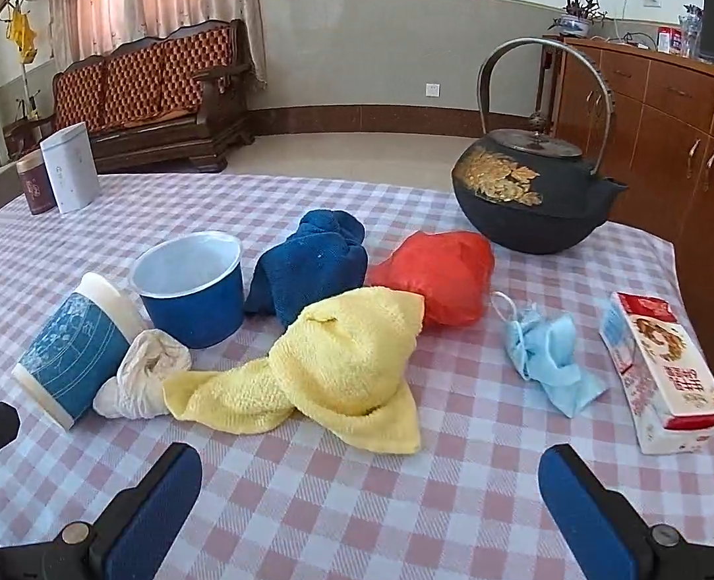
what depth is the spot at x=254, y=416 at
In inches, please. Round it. 8 inches.
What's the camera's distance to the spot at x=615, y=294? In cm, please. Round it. 23 centimetres.
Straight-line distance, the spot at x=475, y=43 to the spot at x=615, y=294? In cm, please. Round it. 244 centimetres.
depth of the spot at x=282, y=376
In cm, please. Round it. 19 centimetres.
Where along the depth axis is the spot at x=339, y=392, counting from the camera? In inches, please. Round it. 7 inches.
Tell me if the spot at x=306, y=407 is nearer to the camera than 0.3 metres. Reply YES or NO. YES.
